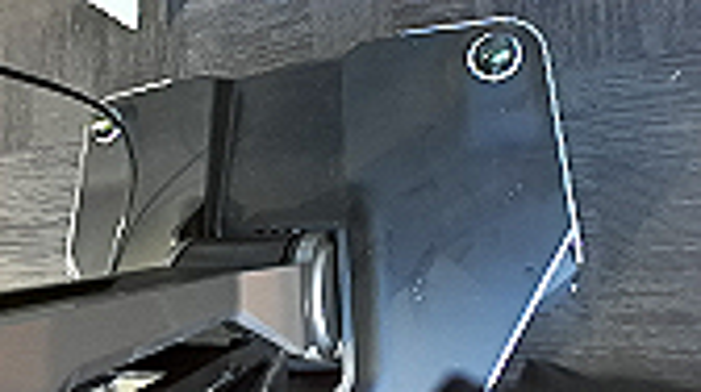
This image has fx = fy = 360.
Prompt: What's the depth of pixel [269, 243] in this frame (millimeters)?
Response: Approx. 362 millimeters

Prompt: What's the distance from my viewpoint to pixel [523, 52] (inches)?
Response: Approx. 15.7 inches

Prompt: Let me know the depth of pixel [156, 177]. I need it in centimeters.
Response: Approx. 51.0 centimeters

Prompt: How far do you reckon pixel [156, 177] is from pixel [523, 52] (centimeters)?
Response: Approx. 49.0 centimeters

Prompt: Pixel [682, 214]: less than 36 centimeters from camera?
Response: No

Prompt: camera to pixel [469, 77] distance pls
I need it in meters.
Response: Approx. 0.411 meters

